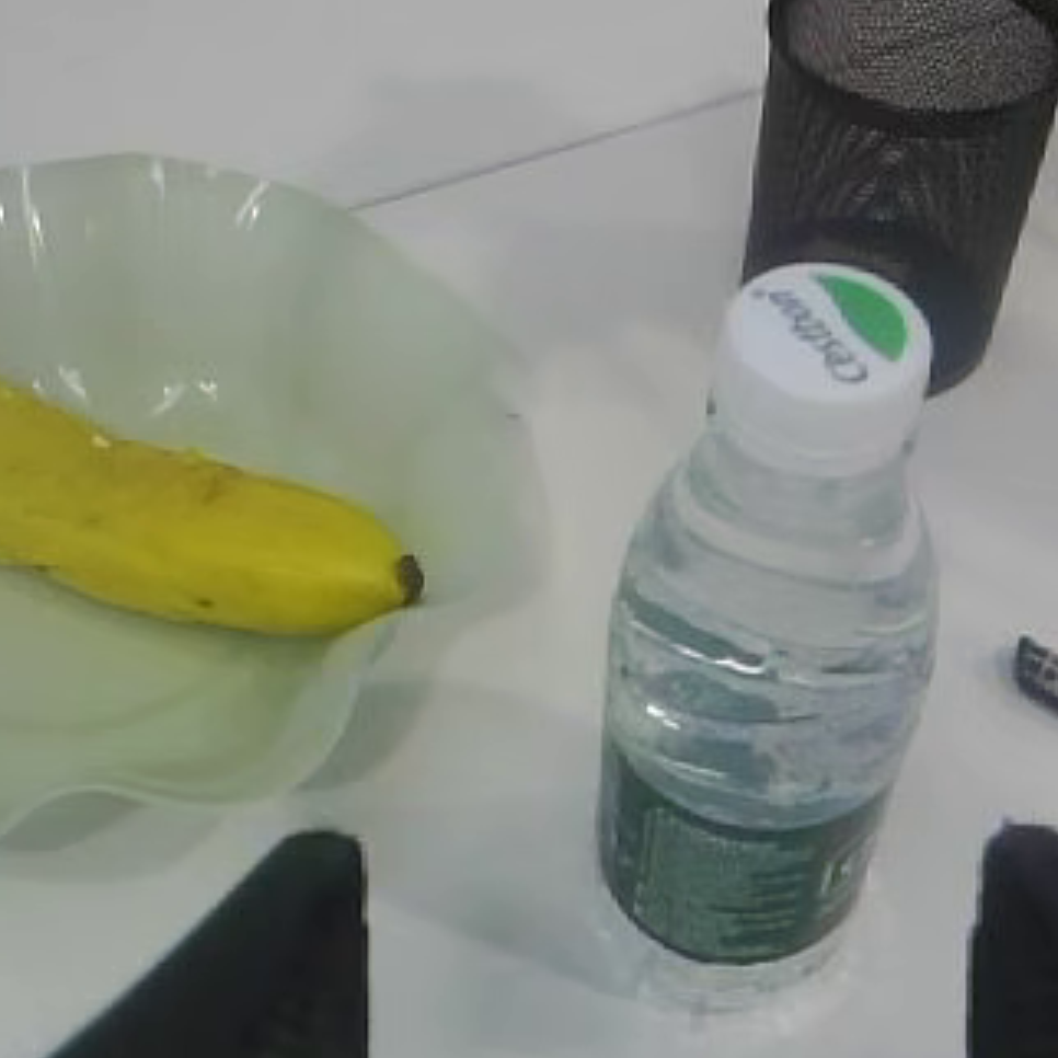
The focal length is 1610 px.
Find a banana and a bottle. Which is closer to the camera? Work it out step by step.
Banana: pixel (182, 537), depth ≈ 38.1 cm
Bottle: pixel (773, 619), depth ≈ 26.2 cm
Depths: 26.2 < 38.1
Closer to the camera: bottle
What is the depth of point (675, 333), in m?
0.498
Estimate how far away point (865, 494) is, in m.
0.249
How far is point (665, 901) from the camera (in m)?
0.317
